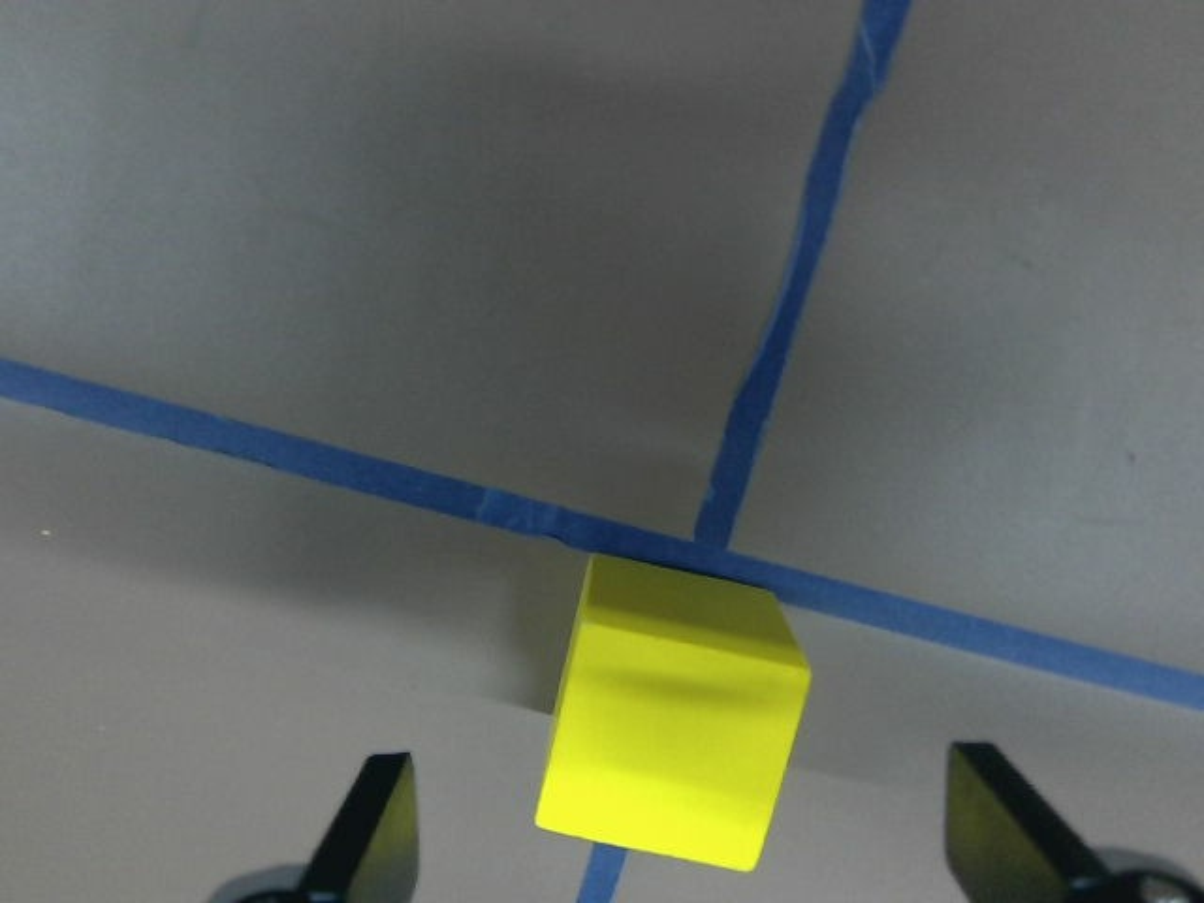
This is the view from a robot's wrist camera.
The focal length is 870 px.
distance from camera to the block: 18.2 cm
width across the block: 5.0 cm
